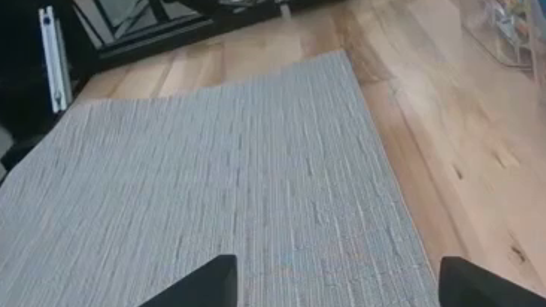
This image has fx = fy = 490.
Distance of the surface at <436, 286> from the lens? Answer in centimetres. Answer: 23.5
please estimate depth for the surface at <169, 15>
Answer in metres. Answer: 0.786
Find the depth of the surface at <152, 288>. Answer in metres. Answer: 0.297
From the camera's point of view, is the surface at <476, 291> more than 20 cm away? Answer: No.
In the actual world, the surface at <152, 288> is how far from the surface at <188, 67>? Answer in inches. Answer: 15.5
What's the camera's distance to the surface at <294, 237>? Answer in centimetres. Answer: 29.8
